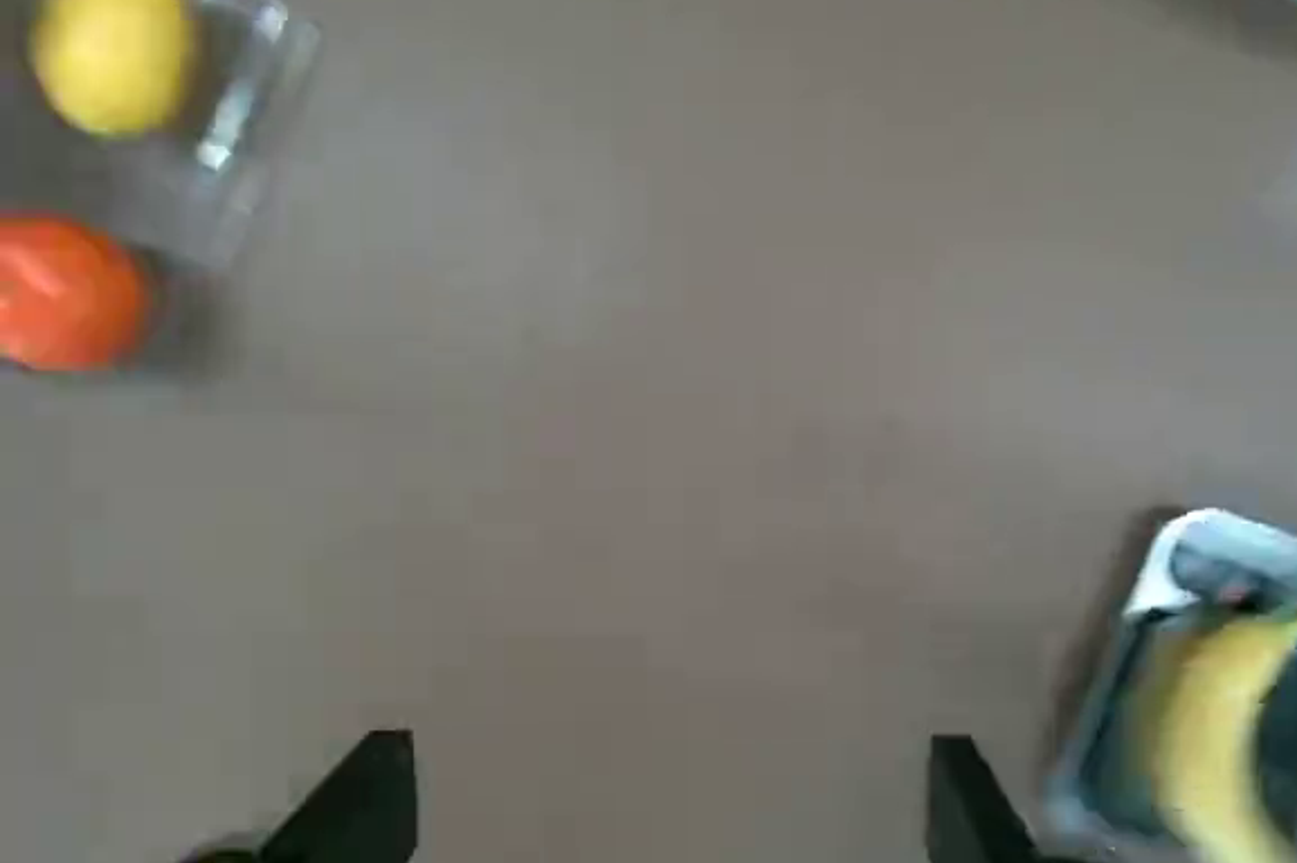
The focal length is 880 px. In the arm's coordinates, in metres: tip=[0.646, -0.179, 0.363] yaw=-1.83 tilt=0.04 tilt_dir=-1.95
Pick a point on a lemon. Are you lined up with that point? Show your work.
Lemon: at (118, 34)
Going straight down, the gripper lands at: (694, 467)
Gap right in the image: about -0.265 m
Gap up in the image: about 0.218 m
Image right, in the arm's axes = (cos(yaw), sin(yaw)) = (cos(-1.83), sin(-1.83)) = (-0.256, -0.967)
Image up, in the arm's axes = (-sin(yaw), cos(yaw)) = (0.967, -0.256)
Move = gap right * image right + gap up * image up = -0.265 * (-0.256, -0.967) + 0.218 * (0.967, -0.256) = (0.279, 0.200) m
New position = tip + move = (0.646, -0.179) + (0.279, 0.200) = (0.925, 0.021) m
Length of the move = sqrt(0.279^2 + 0.200^2) = 0.343 m
Lined up (within 0.02 m)? 0.343 >= 0.02, so no
